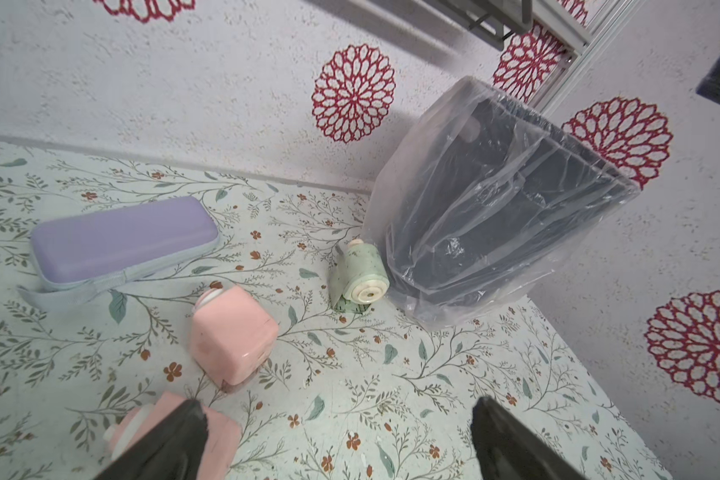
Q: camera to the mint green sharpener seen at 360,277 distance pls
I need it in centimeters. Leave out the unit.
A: 35.5
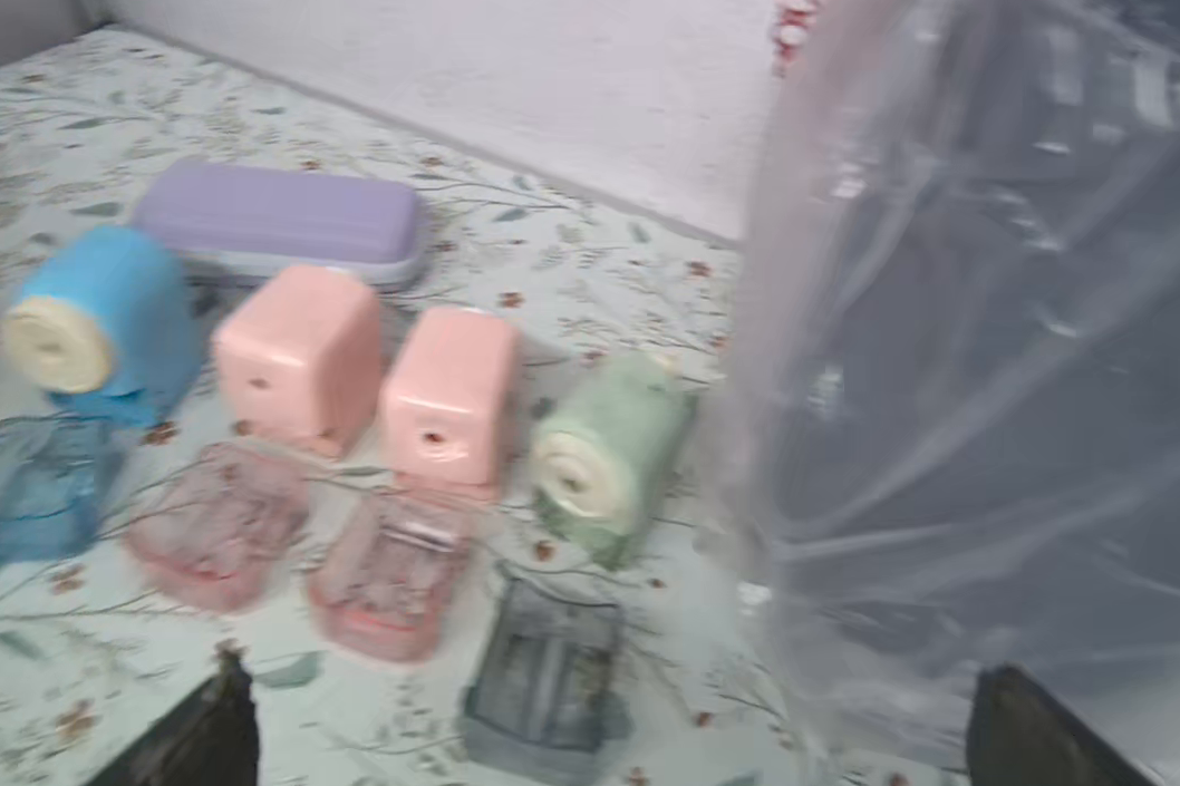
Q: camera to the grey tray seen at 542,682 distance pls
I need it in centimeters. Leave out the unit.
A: 33.0
